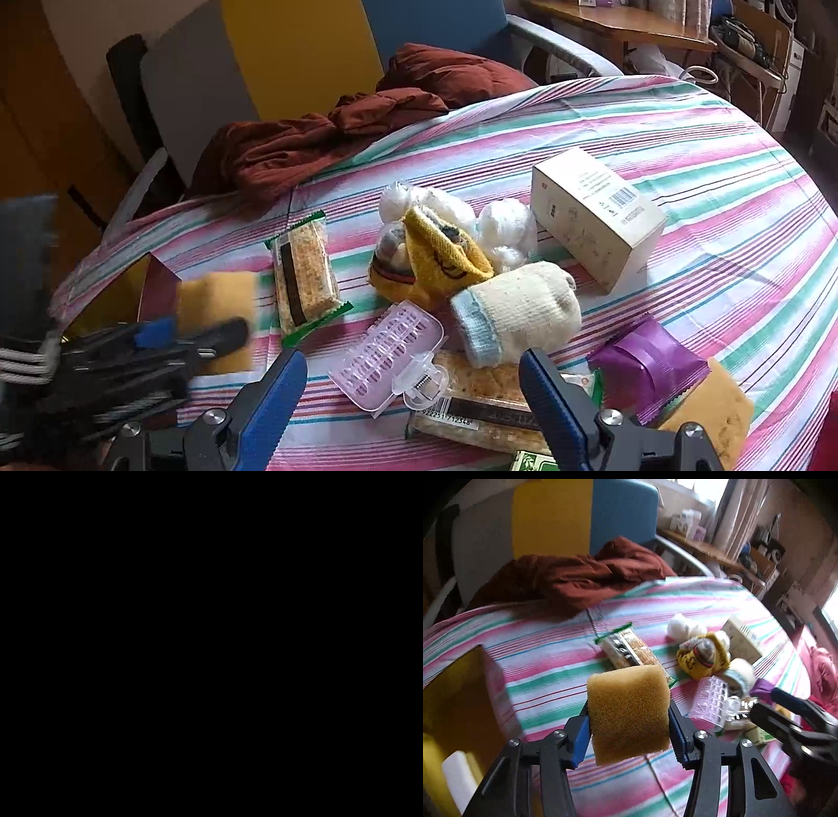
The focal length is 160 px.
**Question:** The striped tablecloth @ column 547, row 666 is less than 7 cm from camera, true? (yes/no)
**Answer:** No

**Question:** Now find how far pixel column 542, row 540 is from pixel column 564, row 651. Measure in centimeters.
**Answer:** About 67.8 cm

**Question:** How far is the yellow-brown sponge @ column 629, row 713 away from pixel column 529, row 622? Measure in centimeters.
**Answer:** About 22.4 cm

